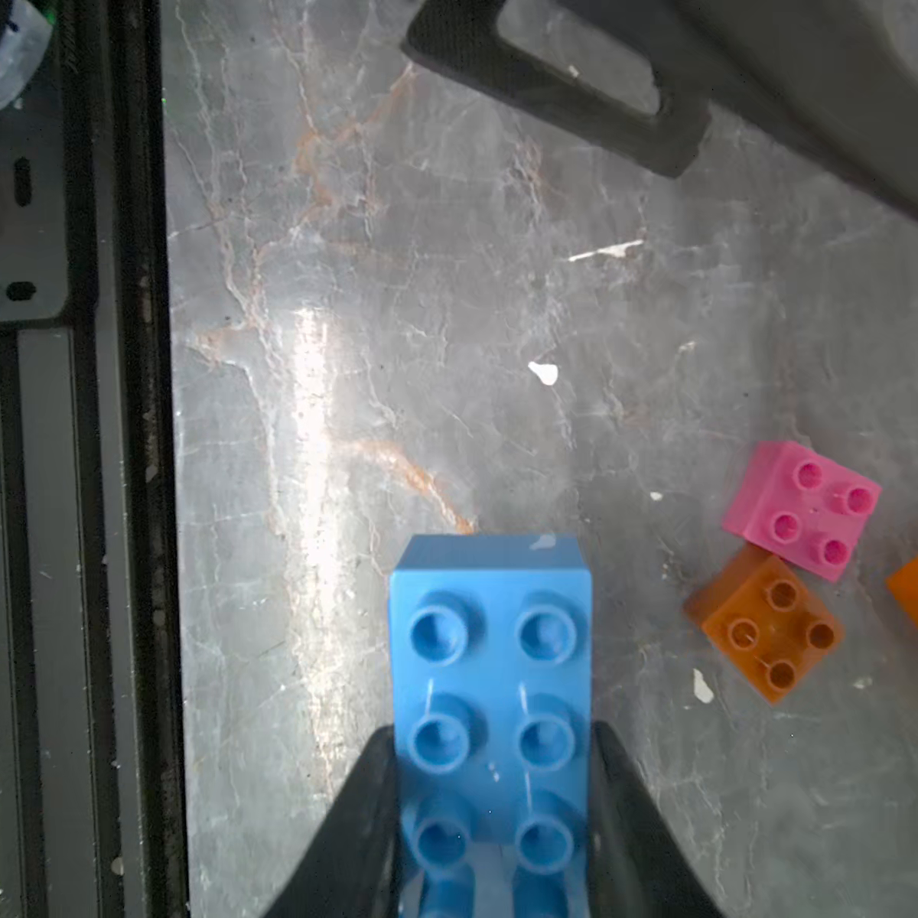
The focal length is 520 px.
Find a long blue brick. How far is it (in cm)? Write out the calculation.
Pixel: (487, 628)
Endpoints: (393, 726), (590, 726)
Size in the image = 590 − 393 = 197 px
Actual size ≈ 3.0 cm
Distance = focal length × actual size ÷ size in the image = 520 × 3.0 ÷ 197 = 7.9 cm
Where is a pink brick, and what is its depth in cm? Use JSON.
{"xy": [803, 509], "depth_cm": 15.9}
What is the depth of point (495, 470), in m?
0.182
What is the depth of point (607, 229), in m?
0.179
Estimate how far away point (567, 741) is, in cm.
7.6
